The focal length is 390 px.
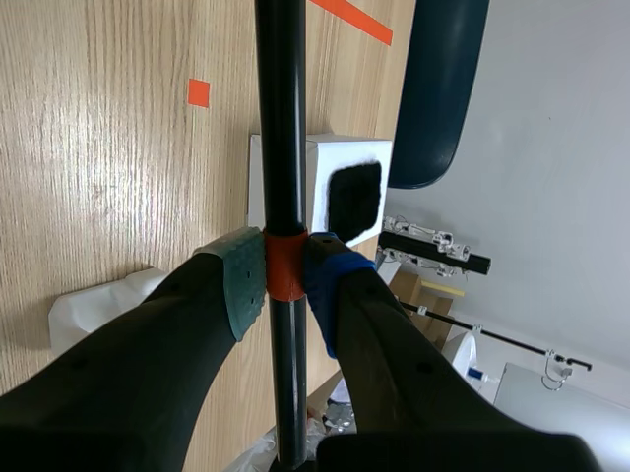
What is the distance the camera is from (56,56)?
21.7 cm

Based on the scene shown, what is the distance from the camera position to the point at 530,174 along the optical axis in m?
1.507

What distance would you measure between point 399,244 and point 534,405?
3.759 feet

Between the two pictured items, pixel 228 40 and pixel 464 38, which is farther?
pixel 464 38

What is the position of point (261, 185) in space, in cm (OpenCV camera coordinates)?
(-5.6, -4.6, 36.2)

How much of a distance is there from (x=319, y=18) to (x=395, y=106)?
0.228 meters

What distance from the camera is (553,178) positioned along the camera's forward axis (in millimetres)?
1466

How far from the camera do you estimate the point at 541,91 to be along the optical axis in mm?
1301

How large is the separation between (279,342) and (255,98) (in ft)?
0.917

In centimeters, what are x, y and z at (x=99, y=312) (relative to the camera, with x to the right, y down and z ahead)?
(-14.9, 5.3, 25.8)

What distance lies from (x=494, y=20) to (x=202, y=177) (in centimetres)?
132.6

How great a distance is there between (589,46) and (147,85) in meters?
1.386

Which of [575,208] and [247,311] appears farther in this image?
[575,208]

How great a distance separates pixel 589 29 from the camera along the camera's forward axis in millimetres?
1142

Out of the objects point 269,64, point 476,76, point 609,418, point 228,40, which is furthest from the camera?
point 609,418

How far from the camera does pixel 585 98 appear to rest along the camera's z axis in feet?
4.086

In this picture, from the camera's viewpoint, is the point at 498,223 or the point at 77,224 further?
the point at 498,223

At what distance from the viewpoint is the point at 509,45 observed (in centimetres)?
127.3

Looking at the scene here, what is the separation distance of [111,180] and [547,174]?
5.216ft

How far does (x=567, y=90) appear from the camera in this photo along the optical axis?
1260mm

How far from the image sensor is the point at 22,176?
21.7 centimetres

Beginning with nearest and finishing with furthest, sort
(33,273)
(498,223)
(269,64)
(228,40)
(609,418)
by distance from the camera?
(269,64) < (33,273) < (228,40) < (498,223) < (609,418)

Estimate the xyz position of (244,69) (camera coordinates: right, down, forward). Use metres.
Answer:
(-0.066, -0.143, 0.332)
